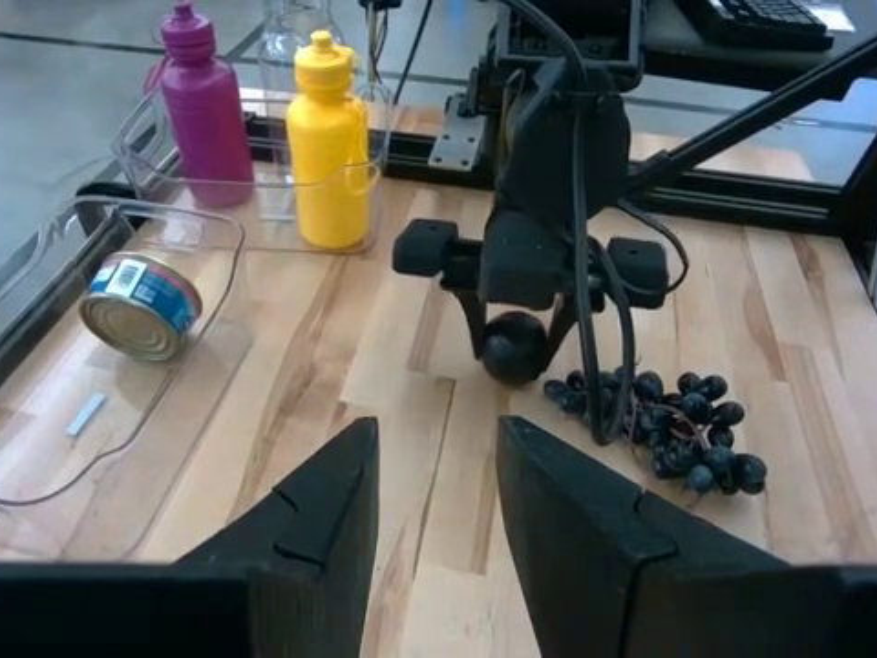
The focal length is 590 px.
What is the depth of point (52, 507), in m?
0.404
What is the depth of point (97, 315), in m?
0.455
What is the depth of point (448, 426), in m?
0.450
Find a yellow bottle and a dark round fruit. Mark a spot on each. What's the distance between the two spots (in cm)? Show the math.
Yellow bottle: pixel (324, 112), depth ≈ 50.1 cm
Dark round fruit: pixel (731, 412), depth ≈ 40.6 cm
Offset in the image plane ≈ 37.9 cm
Depth offset = 50.1 - 40.6 = 9.5 cm
Distance = √(offset in the image plane² + depth offset²) = √(37.9² + 9.5²) = 39.1 cm
